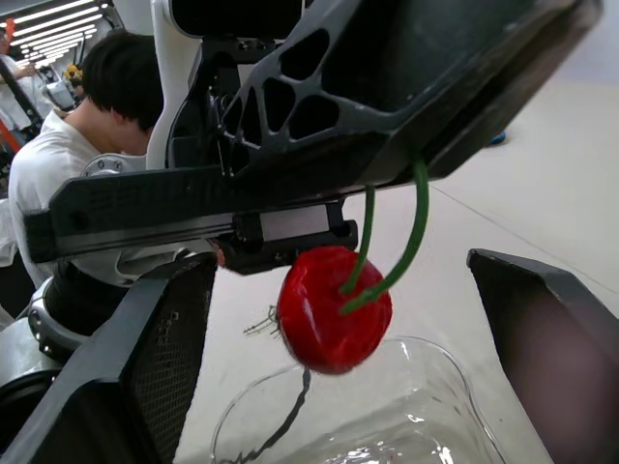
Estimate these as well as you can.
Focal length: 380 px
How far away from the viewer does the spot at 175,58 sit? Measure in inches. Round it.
4 inches.
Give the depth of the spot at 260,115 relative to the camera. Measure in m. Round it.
0.07 metres.
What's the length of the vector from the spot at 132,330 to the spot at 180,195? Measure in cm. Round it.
4 centimetres.
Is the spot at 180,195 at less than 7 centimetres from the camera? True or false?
False.
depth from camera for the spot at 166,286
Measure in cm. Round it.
7 centimetres.
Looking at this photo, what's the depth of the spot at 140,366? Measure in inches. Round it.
2 inches.
